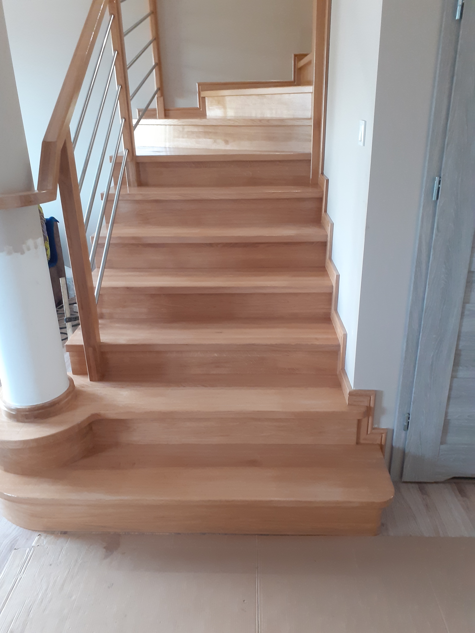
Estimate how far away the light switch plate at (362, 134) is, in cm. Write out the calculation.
Edges: (362, 120), (361, 145)
Actual size ≈ 9.3 cm
Apparent size = √((362 − 361)² + (145 − 120)²) = 25 px
Focal length ≈ 490 px
Distance = focal length × actual size ÷ apparent size = 490 × 9.3 ÷ 25 = 182.3 cm
